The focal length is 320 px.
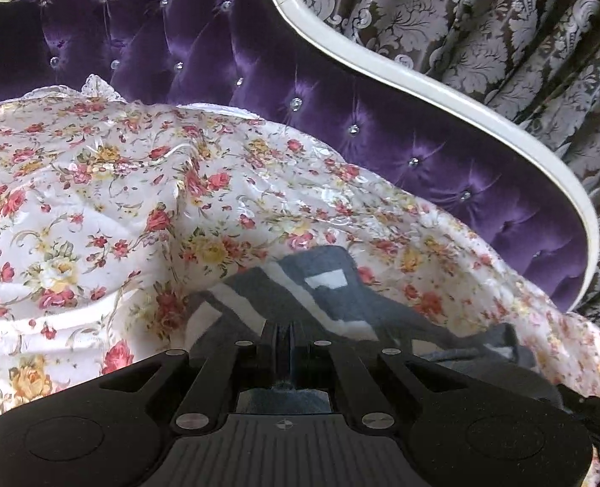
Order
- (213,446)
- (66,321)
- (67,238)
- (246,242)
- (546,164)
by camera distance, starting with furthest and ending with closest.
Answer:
(546,164)
(246,242)
(67,238)
(66,321)
(213,446)

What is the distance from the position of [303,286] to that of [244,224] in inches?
3.07

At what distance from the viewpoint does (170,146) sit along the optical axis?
11.79 inches

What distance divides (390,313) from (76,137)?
35.4 centimetres

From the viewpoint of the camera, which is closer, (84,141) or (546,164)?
(84,141)

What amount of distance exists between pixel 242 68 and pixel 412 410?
479mm

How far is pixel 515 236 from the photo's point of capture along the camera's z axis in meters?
0.438

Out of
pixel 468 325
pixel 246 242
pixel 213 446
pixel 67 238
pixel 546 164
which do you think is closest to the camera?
pixel 213 446

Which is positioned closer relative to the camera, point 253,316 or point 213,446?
point 213,446

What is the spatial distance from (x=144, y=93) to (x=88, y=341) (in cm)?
42.7

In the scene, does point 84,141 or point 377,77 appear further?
point 377,77

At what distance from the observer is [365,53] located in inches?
16.04

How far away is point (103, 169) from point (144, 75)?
0.263 metres

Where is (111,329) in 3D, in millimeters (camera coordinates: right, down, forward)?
(-107, 49, 151)

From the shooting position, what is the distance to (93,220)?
0.204m

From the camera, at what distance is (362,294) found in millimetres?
239

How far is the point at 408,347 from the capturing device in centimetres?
22.0

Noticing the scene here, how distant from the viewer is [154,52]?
386 millimetres

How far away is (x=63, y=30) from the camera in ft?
0.967

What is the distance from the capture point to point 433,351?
0.225 meters

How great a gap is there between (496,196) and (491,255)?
0.305 ft

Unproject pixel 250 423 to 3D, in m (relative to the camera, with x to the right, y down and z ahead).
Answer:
(-0.010, 0.038, 0.058)

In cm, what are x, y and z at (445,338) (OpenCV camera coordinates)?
(13.1, 8.3, 24.9)
